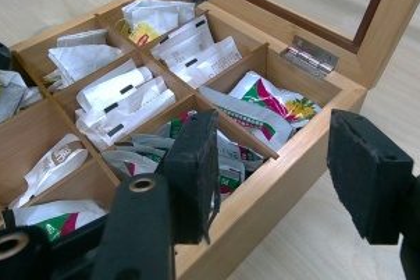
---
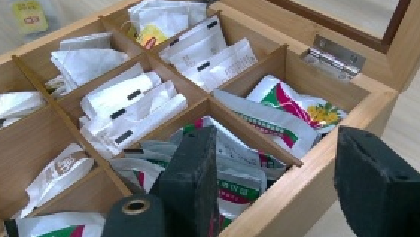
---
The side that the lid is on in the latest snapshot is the right.
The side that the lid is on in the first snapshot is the right.
